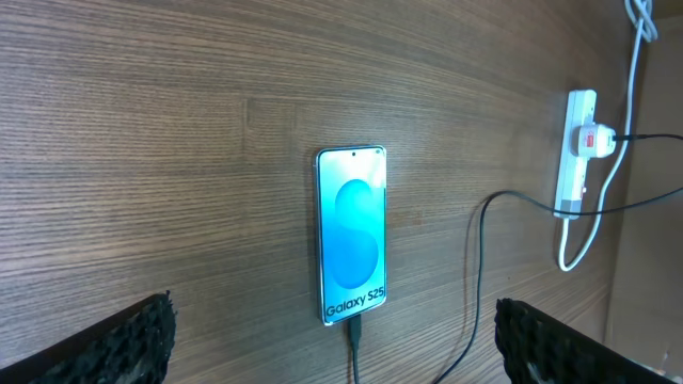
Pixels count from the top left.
What would the phone measure tip to tip? (in centimetres) Round it.
=> 14 centimetres.
